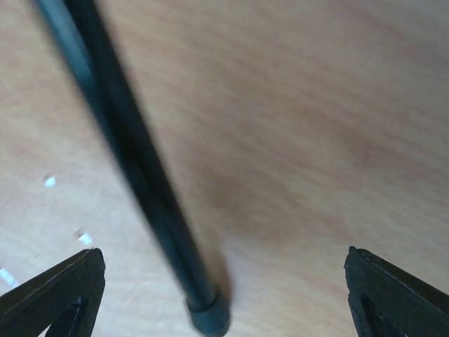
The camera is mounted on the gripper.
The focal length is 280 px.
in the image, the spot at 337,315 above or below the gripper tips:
below
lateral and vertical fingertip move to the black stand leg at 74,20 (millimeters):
left: 34, up: 75
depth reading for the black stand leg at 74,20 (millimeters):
61
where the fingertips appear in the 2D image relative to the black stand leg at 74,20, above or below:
below
